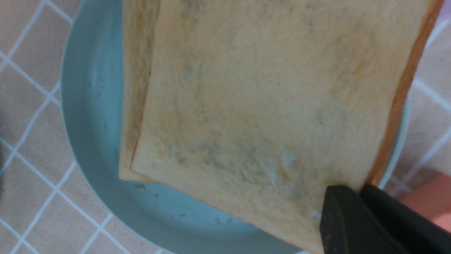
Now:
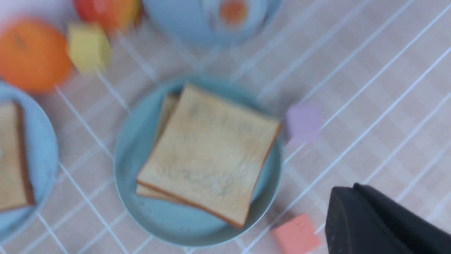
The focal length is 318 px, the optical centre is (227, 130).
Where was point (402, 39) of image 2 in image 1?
out of view
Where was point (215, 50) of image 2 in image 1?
out of view
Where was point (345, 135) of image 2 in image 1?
out of view
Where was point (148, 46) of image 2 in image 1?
out of view
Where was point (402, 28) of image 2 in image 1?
out of view
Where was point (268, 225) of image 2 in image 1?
hidden
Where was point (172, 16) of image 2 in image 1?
out of view
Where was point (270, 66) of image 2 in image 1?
out of view
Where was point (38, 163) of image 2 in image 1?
out of view
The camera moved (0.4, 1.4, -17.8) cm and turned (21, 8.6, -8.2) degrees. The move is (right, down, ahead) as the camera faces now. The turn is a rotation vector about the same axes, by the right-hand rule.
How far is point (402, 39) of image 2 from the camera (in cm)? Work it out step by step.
Match in image 1: out of view, so can't triangulate
Depth by eye ≈ 40.0 cm
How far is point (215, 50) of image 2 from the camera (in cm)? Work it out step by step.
Match in image 1: out of view, so can't triangulate
Depth by eye ≈ 38.6 cm
